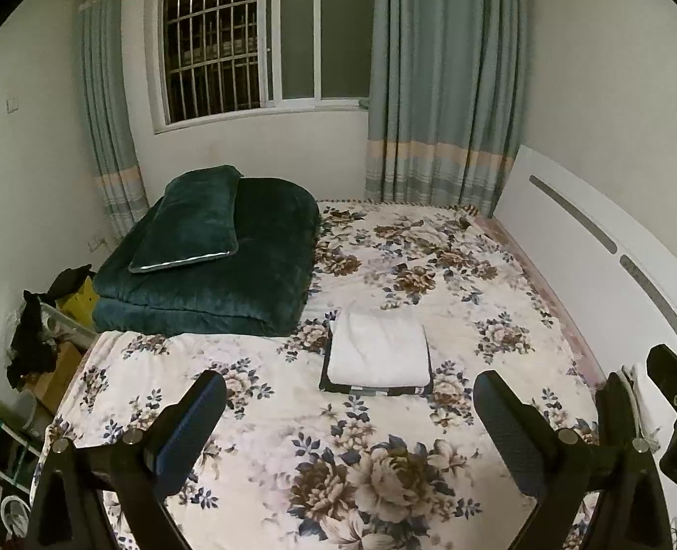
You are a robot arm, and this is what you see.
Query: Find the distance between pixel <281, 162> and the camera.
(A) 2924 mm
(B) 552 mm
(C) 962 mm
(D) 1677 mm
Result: (D)
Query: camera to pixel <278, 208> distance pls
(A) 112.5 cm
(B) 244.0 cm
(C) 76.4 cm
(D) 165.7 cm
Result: (A)
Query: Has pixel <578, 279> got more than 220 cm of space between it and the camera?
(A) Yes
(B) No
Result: (B)
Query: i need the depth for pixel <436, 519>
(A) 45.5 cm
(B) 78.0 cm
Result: (A)
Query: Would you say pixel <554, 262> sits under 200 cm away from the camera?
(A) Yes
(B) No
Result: (A)
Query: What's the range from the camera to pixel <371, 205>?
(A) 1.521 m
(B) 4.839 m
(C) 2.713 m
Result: (A)
